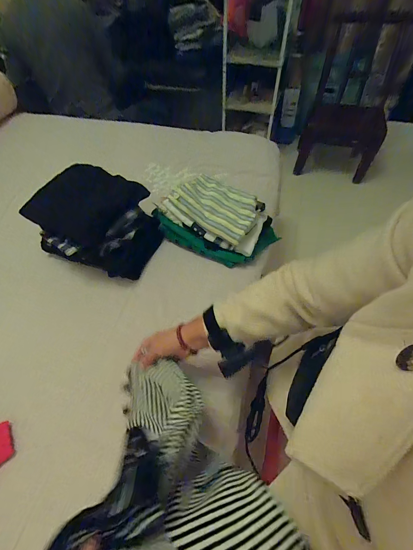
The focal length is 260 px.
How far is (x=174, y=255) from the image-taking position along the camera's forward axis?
0.720 meters

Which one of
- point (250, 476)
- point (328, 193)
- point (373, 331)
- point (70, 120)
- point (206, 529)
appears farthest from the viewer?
point (328, 193)

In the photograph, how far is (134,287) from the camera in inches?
27.26

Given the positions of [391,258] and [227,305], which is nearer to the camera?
[391,258]

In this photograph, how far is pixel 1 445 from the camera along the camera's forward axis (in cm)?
50.6

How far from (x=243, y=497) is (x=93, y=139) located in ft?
4.306

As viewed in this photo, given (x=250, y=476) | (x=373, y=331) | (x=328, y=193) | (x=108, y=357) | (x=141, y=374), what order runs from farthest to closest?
(x=328, y=193)
(x=108, y=357)
(x=141, y=374)
(x=250, y=476)
(x=373, y=331)

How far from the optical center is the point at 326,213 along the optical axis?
1.426 m

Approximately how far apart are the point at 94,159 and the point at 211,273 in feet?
2.873

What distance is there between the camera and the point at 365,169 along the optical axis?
4.802ft

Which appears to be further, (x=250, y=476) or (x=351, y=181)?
(x=351, y=181)

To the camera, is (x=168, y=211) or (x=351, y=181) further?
(x=351, y=181)

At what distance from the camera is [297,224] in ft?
4.778

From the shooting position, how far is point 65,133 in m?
1.145

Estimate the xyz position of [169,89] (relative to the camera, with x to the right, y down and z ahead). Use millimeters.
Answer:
(-239, -1206, 1721)

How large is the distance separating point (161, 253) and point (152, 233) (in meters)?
0.058

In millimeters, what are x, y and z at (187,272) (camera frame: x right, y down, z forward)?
(-51, -7, 705)

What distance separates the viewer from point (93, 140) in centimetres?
115.4

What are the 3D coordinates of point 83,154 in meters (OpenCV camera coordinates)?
(-0.549, -0.541, 1.185)

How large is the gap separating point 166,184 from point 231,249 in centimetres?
41.9

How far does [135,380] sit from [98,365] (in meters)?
0.171

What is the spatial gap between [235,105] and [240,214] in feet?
4.812

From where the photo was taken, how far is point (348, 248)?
31.4 cm
